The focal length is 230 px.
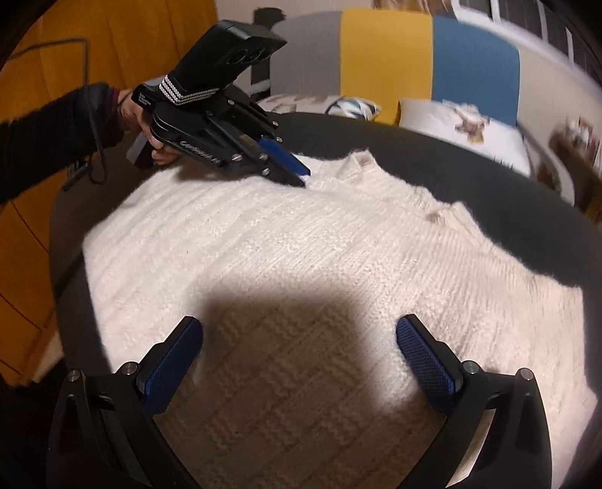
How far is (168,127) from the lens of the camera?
0.460 ft

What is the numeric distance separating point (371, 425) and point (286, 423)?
1.67 inches

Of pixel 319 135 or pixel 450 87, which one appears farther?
pixel 450 87

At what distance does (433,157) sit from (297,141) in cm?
19.8

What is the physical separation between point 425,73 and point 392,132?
64.5 cm

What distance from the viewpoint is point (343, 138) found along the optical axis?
0.318 m

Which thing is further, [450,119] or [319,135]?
[450,119]

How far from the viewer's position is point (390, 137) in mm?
315

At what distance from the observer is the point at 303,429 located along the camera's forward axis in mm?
88

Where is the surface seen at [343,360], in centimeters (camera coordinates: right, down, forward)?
(2.3, 6.3, 11.5)

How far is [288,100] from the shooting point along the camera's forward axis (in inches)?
30.86

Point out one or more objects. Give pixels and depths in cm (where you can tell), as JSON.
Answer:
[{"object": "table", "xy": [492, 187], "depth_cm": 21.7}, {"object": "sweater", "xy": [302, 256]}]

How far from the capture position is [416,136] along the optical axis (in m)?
0.319

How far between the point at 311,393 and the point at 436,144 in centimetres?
36.7

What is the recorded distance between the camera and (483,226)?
17.7cm

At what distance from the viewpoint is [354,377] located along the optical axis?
10.7 cm

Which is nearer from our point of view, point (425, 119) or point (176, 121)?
point (176, 121)

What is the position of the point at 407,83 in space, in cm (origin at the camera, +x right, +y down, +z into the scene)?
(41.4, -63.1, 68.0)
